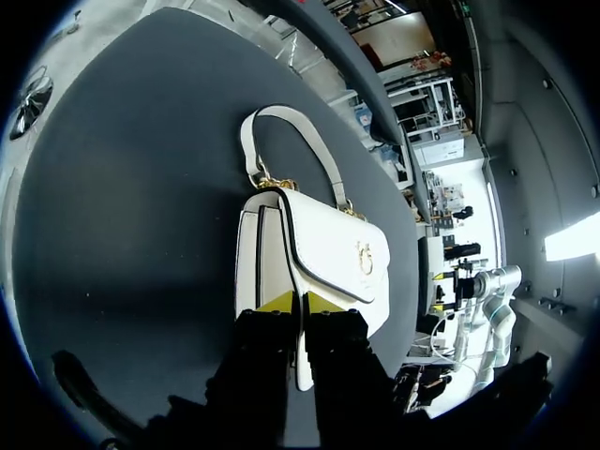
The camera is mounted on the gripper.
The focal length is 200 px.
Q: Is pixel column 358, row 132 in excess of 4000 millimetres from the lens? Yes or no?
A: No
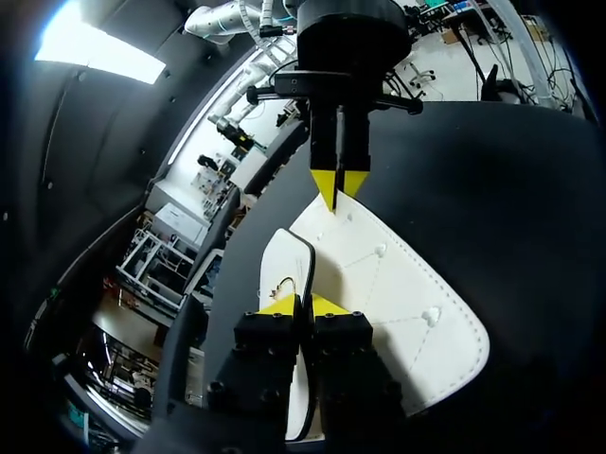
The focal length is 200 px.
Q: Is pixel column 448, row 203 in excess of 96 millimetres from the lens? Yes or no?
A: Yes
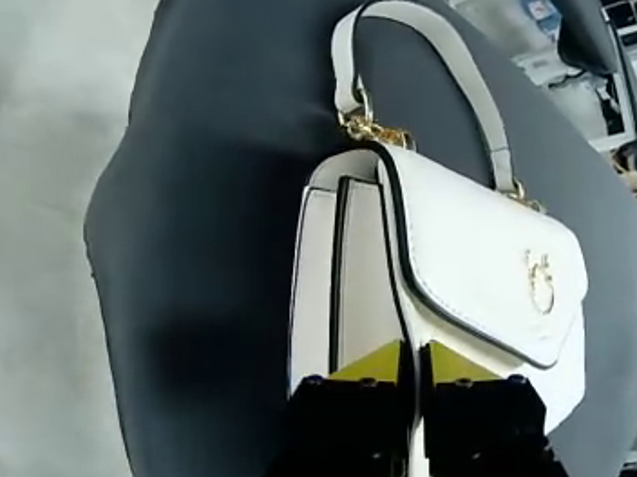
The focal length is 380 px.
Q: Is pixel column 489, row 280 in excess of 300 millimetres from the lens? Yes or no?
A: No
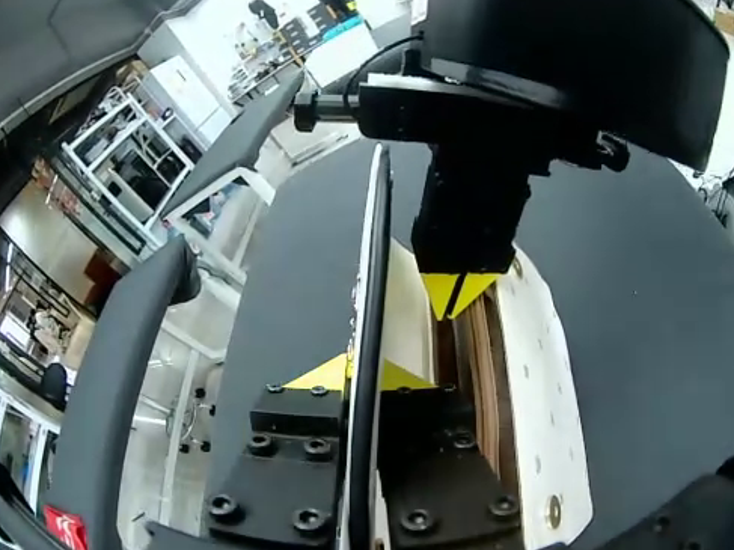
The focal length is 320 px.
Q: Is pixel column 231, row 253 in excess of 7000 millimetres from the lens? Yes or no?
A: No
